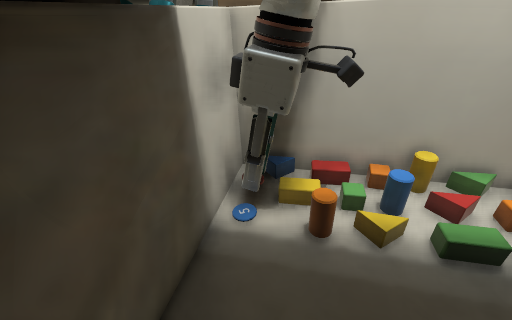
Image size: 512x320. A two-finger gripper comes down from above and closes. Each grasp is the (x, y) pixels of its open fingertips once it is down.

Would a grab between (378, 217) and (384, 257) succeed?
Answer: Yes

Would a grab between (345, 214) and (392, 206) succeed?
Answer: No

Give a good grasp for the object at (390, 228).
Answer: [[358, 237], [413, 231]]

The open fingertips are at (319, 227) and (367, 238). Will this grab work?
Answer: No

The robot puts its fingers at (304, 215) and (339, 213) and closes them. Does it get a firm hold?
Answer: Yes

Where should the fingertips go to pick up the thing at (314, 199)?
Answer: [[301, 210], [344, 218]]

